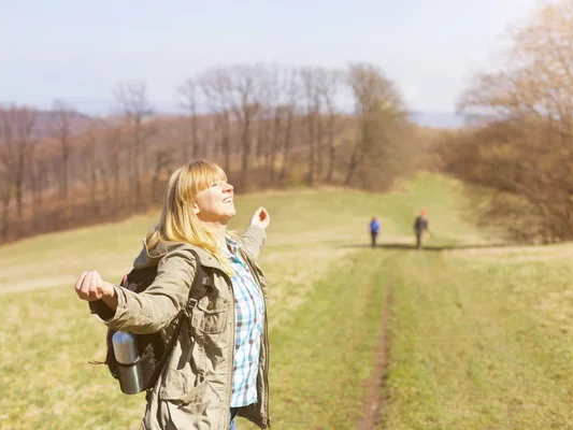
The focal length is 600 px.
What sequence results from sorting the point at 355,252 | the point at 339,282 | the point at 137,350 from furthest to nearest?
the point at 355,252 > the point at 339,282 > the point at 137,350

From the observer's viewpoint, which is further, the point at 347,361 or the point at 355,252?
the point at 355,252

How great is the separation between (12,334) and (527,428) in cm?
947

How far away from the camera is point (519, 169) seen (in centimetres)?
3094

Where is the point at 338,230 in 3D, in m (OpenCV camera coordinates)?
(4.32, 1.31, 50.55)

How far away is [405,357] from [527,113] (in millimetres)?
22862

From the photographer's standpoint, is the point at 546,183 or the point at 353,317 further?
the point at 546,183

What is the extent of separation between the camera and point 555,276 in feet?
49.8

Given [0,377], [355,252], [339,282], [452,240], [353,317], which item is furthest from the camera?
[452,240]

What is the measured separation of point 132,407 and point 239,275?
4.93 metres

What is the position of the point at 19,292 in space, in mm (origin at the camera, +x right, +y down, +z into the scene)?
(-8125, 2375, 18266)

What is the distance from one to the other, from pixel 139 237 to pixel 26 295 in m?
33.7

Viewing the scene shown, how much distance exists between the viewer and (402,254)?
1057 inches

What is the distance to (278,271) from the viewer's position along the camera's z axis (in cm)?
1992

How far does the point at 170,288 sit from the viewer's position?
3.18 meters

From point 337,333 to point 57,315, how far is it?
6.50 m

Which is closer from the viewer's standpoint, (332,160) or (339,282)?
(339,282)

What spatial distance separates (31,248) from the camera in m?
51.2

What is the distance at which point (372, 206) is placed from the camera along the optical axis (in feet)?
216

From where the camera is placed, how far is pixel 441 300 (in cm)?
1467

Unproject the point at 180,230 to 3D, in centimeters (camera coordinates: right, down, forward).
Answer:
(-62, 9, 352)

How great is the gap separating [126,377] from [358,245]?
30293mm

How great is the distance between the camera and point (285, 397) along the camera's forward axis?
335 inches
